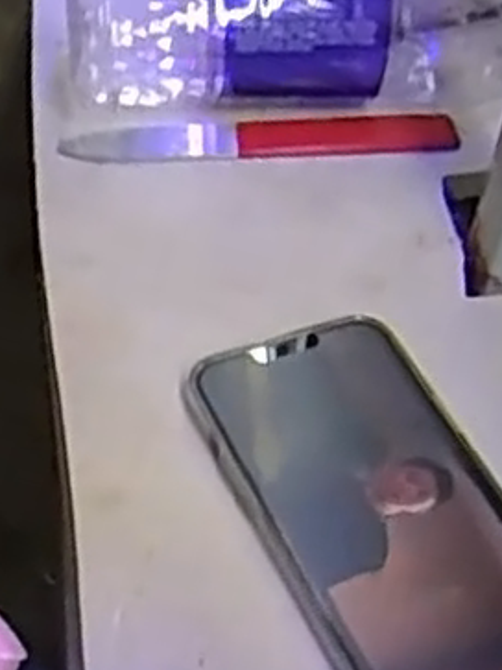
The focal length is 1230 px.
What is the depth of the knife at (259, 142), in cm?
53.0
